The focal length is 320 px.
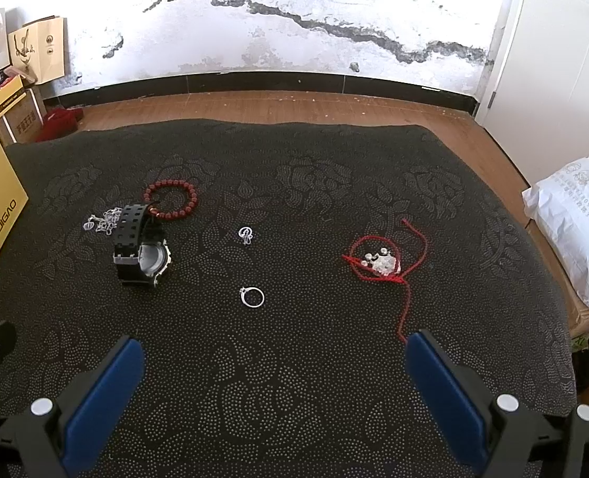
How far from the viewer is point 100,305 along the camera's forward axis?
9.97 inches

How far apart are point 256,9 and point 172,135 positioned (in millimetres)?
1180

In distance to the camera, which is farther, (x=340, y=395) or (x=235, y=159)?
(x=235, y=159)

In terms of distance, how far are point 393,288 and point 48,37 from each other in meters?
1.768

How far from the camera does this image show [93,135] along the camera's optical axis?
1.425ft

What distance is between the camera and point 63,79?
1.268 m

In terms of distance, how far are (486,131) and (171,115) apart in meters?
1.642

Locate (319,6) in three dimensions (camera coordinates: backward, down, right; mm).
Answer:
(-1204, -1077, 129)

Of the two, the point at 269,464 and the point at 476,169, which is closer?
the point at 269,464

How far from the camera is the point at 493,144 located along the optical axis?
1.422m

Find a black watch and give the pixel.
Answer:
(141, 250)

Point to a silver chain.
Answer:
[102, 222]

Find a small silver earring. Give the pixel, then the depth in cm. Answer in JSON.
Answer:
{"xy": [246, 234], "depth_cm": 31.8}

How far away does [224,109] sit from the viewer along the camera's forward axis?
1380mm

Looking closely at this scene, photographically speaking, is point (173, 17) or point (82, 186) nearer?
point (82, 186)

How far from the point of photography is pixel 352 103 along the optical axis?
1.496m

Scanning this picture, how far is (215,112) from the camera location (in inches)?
53.63

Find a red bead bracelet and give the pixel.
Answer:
[173,200]

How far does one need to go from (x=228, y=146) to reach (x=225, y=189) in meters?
0.087

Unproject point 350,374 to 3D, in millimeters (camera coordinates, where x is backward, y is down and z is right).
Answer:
(-236, 106, 45)

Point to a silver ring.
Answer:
(252, 297)

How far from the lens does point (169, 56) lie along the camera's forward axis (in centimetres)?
132.0
